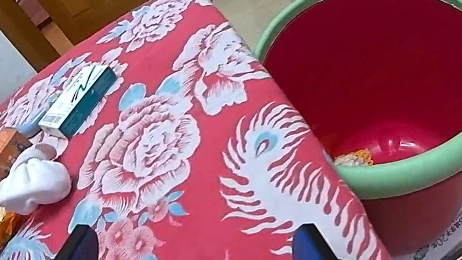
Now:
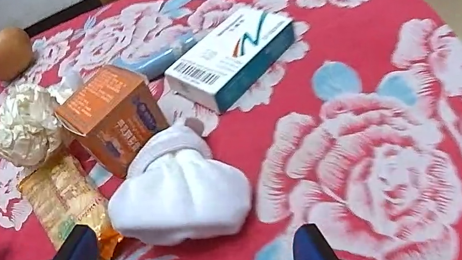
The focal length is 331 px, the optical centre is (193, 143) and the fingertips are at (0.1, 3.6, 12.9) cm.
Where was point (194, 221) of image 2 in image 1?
[30, 191]
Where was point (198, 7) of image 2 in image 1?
[70, 74]
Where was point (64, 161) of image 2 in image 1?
out of view
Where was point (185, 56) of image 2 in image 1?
[49, 110]
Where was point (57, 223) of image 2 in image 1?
out of view
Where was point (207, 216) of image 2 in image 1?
[37, 187]
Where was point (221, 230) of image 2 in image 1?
[51, 196]
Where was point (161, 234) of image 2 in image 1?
[21, 204]
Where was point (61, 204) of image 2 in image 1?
out of view
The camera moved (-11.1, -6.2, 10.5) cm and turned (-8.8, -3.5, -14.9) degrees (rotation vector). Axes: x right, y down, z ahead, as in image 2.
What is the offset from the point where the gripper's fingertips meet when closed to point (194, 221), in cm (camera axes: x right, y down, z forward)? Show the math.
In image 1: (30, 191)
Lens distortion: too large to triangulate
Estimated depth ≈ 13.2 cm
Right of the camera = (x − centre x) × depth ÷ focal length = (194 − 193) × 13.2 ÷ 331 = 0.0 cm
Down from the camera = (y − centre y) × depth ÷ focal length = (221 − 143) × 13.2 ÷ 331 = 3.1 cm
From the fingertips = (right, down, depth) − fingertips = (0.0, 3.1, 13.2) − (0.1, 3.6, 12.9) = (-0.1, -0.5, 0.3) cm
Between the fingers? yes
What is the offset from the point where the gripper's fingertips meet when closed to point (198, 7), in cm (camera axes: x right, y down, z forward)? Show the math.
In image 1: (70, 74)
Lens distortion: too large to triangulate
Estimated depth ≈ 31.1 cm
Right of the camera ≈ 0.4 cm
Down from the camera ≈ -13.5 cm
From the fingertips = (right, down, depth) − fingertips = (0.4, -13.5, 31.1) − (0.1, 3.6, 12.9) = (0.3, -17.1, 18.2) cm
Between the fingers? no
